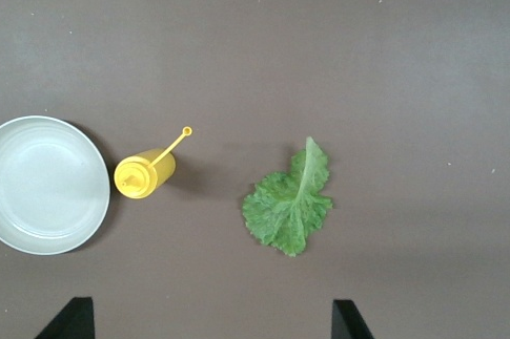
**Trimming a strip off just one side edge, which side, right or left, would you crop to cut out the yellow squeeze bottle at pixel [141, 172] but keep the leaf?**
left

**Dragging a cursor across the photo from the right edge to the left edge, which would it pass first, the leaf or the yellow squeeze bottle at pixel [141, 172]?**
the leaf

